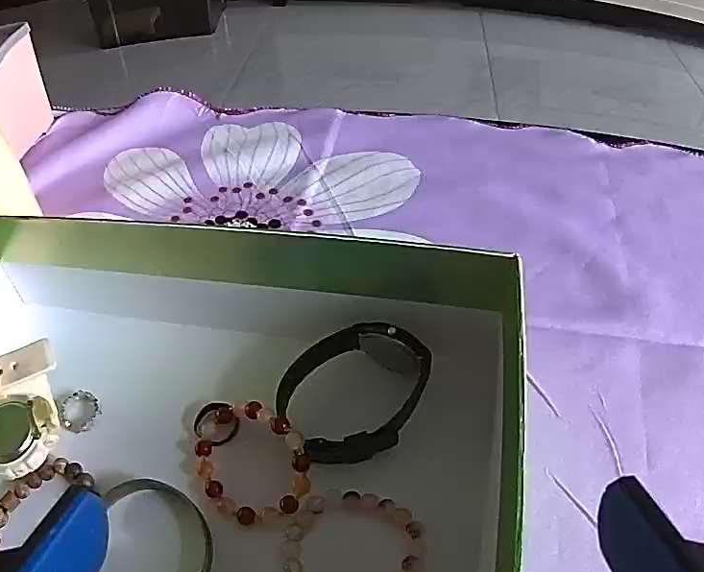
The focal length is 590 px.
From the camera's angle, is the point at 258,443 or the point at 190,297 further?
the point at 190,297

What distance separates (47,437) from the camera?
0.25 meters

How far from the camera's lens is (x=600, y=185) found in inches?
15.11

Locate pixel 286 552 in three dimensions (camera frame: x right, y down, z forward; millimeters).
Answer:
(-27, 109, 225)

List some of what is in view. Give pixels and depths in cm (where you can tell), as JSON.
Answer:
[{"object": "metal bangle", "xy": [154, 547]}, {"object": "green box", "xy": [513, 511], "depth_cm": 16.8}, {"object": "cream watch", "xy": [0, 415]}, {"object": "black watch", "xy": [354, 389], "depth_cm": 27.7}]

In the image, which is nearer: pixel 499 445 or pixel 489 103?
pixel 499 445

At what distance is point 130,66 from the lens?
59.27 inches

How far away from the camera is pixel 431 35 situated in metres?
1.52

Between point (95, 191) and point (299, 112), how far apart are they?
164mm

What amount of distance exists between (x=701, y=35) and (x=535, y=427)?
188.4 centimetres

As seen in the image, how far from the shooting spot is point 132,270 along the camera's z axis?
0.915ft

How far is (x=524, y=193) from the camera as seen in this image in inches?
14.81

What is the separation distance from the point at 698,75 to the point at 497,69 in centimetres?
65.4

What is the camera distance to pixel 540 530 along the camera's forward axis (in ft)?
0.76

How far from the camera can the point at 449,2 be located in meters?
1.67

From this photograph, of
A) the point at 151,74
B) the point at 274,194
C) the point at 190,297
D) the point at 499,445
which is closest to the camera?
the point at 499,445

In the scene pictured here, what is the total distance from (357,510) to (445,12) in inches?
66.81

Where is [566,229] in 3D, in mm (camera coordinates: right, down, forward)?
(134, -36, 354)
